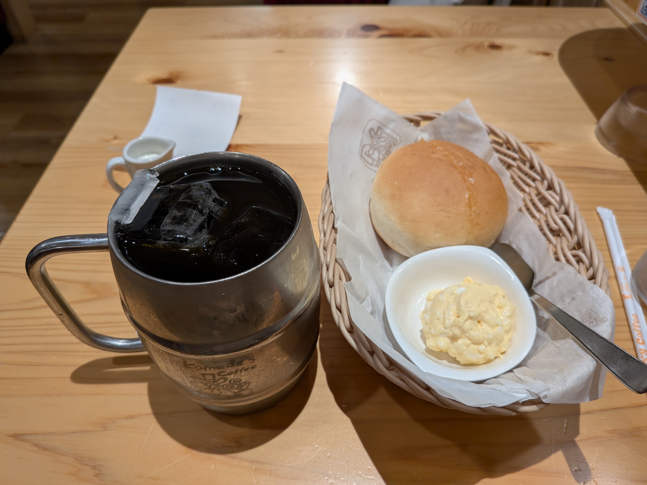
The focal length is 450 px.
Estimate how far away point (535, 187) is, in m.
0.262
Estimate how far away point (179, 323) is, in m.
0.185
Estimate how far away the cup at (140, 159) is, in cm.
35.6
